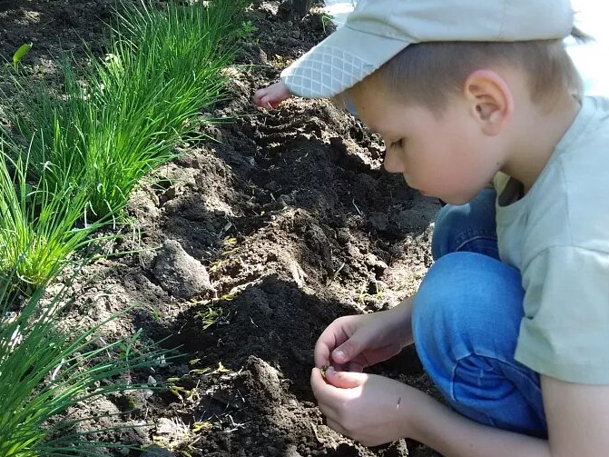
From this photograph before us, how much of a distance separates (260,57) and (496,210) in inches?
85.7

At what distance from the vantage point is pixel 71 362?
171 centimetres

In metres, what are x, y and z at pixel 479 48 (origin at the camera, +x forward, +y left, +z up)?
(1.20, -0.26, 0.27)

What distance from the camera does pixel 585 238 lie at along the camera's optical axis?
1.11 metres

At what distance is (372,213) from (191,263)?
0.82m

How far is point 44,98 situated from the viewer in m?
2.19

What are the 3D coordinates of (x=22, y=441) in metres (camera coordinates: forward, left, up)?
(1.32, 0.48, -0.36)

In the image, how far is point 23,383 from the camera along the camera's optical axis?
128 cm

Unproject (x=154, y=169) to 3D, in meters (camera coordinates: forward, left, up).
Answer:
(2.39, 0.45, 0.18)

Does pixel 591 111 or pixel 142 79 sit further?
pixel 142 79

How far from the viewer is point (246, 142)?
2.87 metres

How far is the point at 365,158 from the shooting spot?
9.82 feet

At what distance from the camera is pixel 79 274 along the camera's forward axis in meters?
1.92

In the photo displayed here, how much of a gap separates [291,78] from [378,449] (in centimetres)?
84

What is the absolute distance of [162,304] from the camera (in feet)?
6.39

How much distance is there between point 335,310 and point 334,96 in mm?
841

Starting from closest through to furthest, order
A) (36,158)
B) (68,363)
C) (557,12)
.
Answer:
1. (557,12)
2. (68,363)
3. (36,158)

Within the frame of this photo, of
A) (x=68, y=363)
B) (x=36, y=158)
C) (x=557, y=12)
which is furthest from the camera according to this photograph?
(x=36, y=158)

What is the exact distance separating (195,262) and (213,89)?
36.2 inches

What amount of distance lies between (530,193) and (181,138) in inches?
59.9

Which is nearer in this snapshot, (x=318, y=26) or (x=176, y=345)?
(x=176, y=345)

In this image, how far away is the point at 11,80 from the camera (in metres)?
2.64
